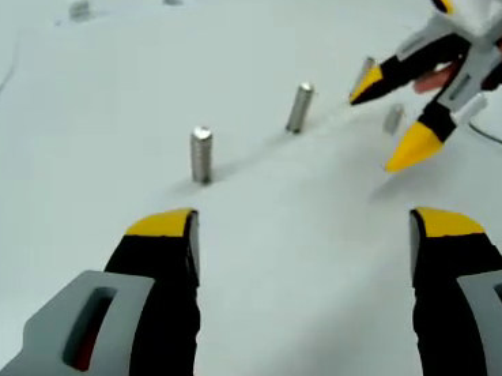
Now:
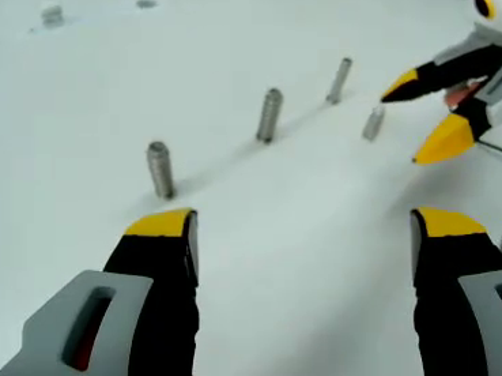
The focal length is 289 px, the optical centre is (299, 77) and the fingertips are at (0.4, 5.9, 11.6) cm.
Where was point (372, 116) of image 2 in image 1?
[392, 110]
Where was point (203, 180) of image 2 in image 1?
[233, 169]
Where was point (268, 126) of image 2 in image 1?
[298, 117]
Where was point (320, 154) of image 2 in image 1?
[345, 145]
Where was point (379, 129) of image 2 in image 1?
[399, 123]
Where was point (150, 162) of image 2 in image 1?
[192, 146]
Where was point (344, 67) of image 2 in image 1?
[368, 65]
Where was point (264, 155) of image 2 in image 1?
[292, 146]
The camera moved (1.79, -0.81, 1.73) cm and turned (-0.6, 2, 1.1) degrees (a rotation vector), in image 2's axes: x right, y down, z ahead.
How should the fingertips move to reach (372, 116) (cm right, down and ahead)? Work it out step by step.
Match in image 1: (392, 110)
Lens distortion: too large to triangulate
Estimated depth ~ 31.6 cm
Right of the camera ~ 8.1 cm
Down from the camera ~ 4.4 cm
From the fingertips = (right, down, depth) - fingertips = (8.1, 4.4, 31.6) - (0.4, 5.9, 11.6) = (7.7, -1.5, 20.0) cm
Between the fingers? no
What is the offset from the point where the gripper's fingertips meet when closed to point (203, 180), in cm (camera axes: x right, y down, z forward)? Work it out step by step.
Match in image 1: (233, 169)
Lens distortion: too large to triangulate
Estimated depth ~ 21.8 cm
Right of the camera ~ -7.9 cm
Down from the camera ~ 8.5 cm
From the fingertips = (right, down, depth) - fingertips = (-7.9, 8.5, 21.8) - (0.4, 5.9, 11.6) = (-8.3, 2.6, 10.2) cm
Between the fingers? no
